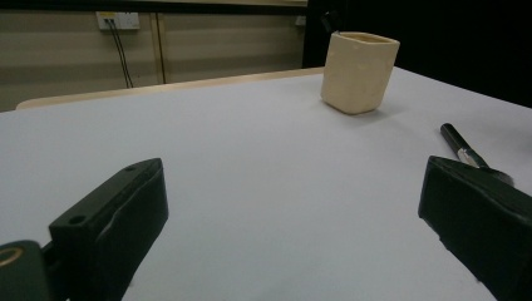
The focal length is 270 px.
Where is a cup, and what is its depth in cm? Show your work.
Position in the image: (359, 70)
Opposite edges: (326, 64), (387, 81)
Span in the image = √((387 − 326)² + (81 − 64)²) = 63 px
Physical span ≈ 9.6 cm
Depth = focal length × physical span ÷ span in the image = 270 × 9.6 ÷ 63 = 41.1 cm
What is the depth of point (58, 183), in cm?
24.3
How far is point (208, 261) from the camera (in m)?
0.190
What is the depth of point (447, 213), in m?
0.082
